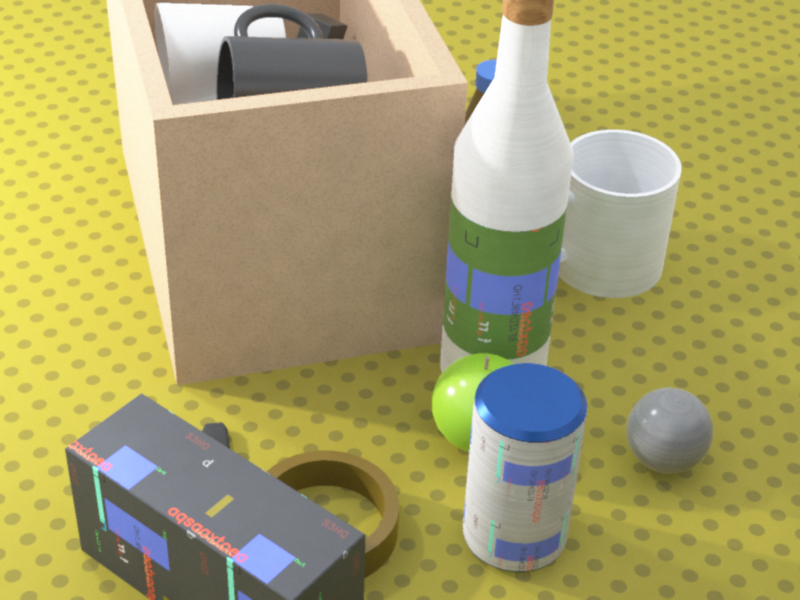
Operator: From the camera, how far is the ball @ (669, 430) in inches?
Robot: 36.9 inches
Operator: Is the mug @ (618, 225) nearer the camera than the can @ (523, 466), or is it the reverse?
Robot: the can
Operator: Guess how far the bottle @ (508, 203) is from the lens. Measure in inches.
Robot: 35.9 inches
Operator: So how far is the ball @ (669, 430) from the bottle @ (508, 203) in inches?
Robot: 7.1 inches
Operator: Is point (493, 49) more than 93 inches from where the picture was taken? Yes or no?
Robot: no
